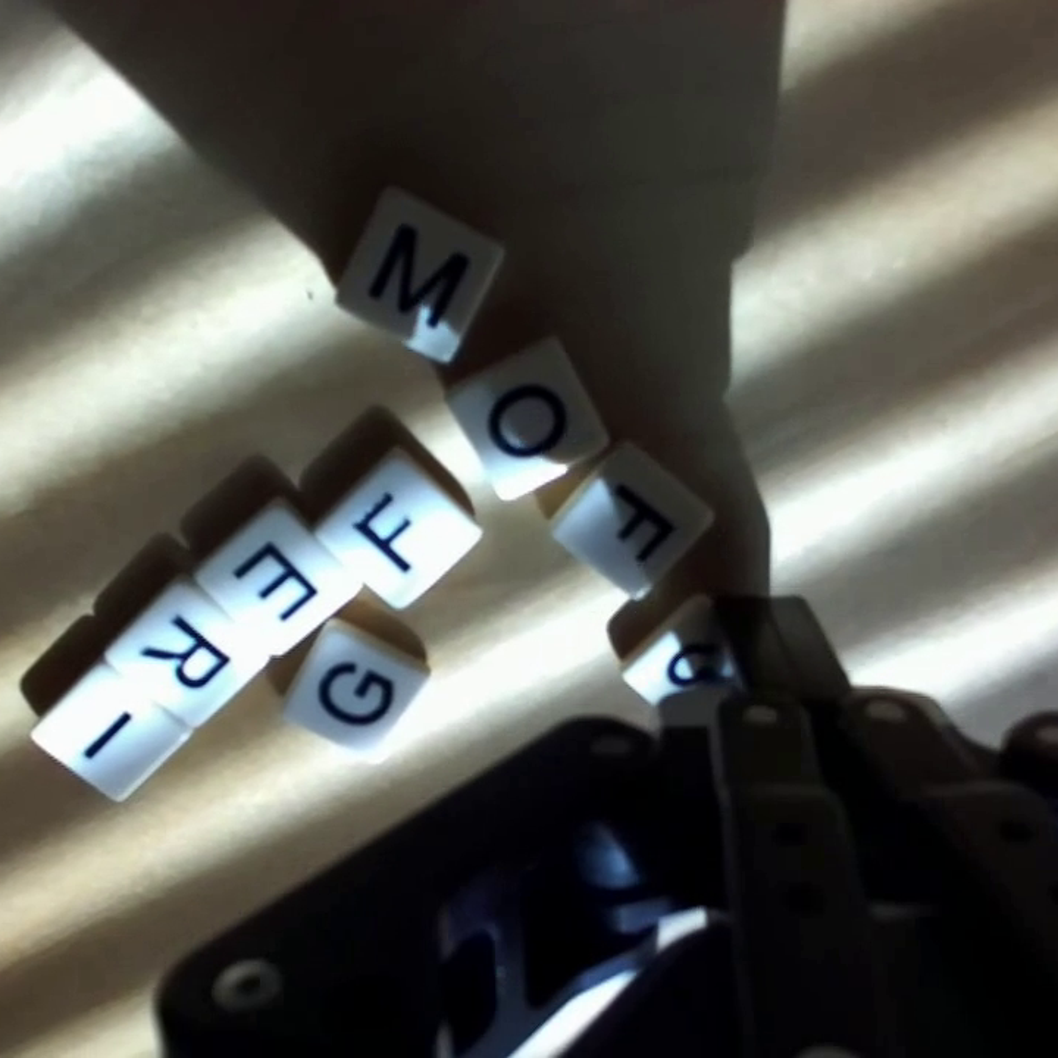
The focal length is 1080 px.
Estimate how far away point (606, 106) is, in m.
0.148
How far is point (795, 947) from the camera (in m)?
0.082
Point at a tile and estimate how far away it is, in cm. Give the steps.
Pixel: (523, 409)
Edge pixels: (499, 363), (559, 475)
Apparent size = √((559 - 499)² + (475 - 363)²) = 127 px
True size ≈ 1.9 cm
Depth = focal length · true size / apparent size = 1080 · 1.9 / 127 = 16.2 cm
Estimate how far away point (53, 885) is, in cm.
18.2
